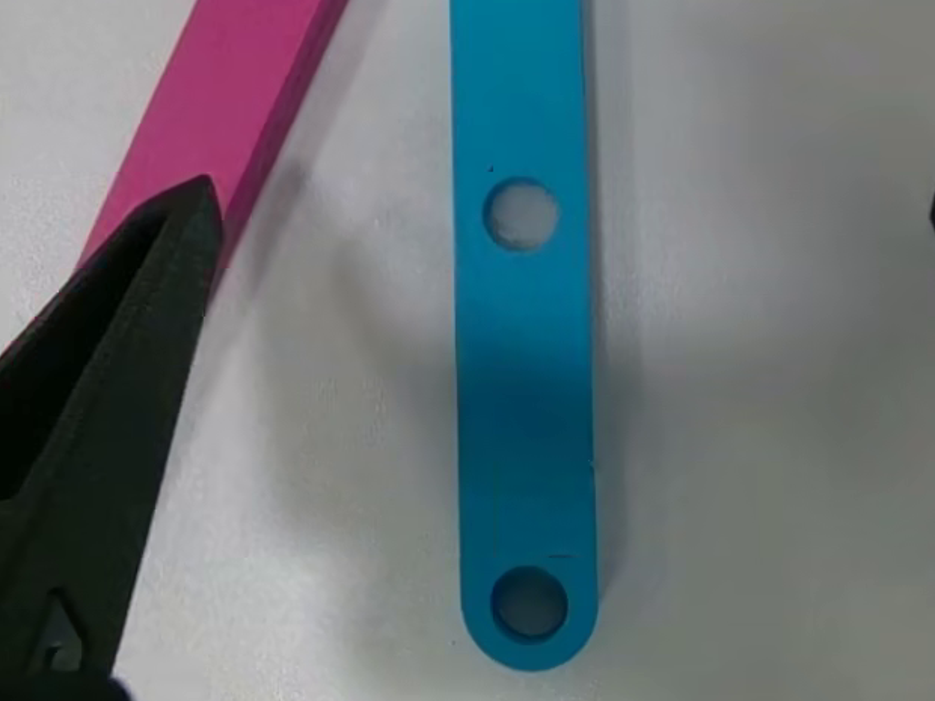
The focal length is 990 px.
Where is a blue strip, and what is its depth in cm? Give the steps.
Position in the image: (524, 290)
Edges: (454, 233), (588, 230)
Apparent size = sqrt((588 - 454)**2 + (233 - 230)**2) = 134 px
True size ~ 1.8 cm
Distance from the camera = focal length * true size / apparent size = 990 * 1.8 / 134 = 13.3 cm
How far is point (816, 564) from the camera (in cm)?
12.7
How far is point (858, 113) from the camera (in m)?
0.13
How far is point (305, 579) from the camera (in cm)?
13.6
